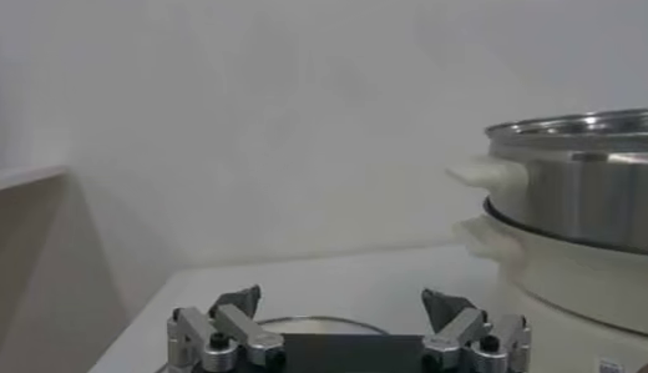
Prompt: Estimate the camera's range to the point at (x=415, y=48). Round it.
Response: 65 cm

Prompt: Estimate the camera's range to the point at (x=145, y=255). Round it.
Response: 71 cm

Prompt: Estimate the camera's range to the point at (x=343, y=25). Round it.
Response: 64 cm

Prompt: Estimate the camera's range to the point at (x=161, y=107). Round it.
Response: 67 cm

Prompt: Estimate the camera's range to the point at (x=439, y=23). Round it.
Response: 64 cm

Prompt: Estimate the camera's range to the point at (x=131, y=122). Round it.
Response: 67 cm

